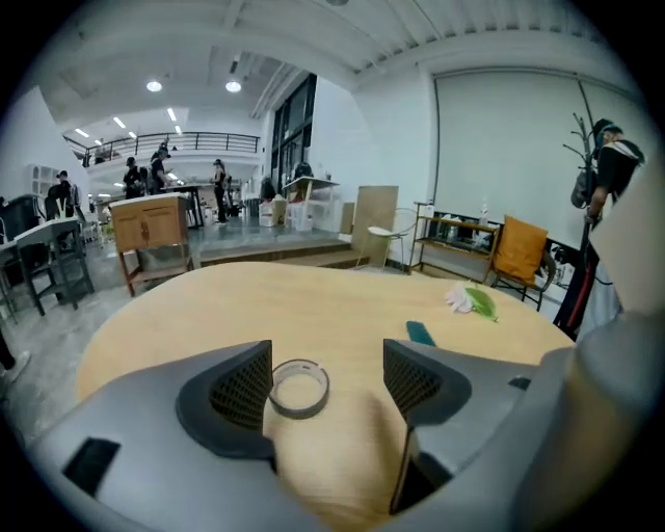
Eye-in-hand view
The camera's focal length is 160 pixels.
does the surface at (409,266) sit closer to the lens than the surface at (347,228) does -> yes
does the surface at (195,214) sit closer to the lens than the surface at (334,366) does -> no
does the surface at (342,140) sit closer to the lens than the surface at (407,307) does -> no
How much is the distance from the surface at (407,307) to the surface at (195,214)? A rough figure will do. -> 11 ft
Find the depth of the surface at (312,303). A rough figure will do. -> 1 ft
